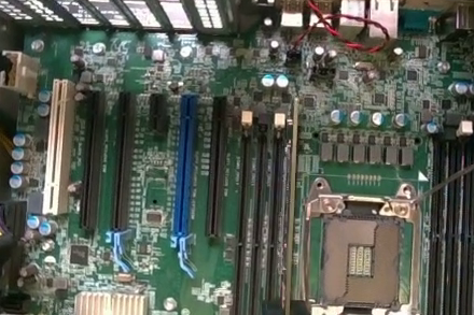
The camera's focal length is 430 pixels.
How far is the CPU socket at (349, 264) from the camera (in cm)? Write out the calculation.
True size ≈ 7.9 cm
Endpoints: (298, 262), (420, 268)
Size in pixels = √((420 - 298)² + (268 - 262)²) = 122 px
Depth = focal length × true size / size in pixels = 430 × 7.9 / 122 = 27.8 cm
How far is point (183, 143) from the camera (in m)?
0.271
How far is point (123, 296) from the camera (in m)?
0.270
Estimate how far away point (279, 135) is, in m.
0.272
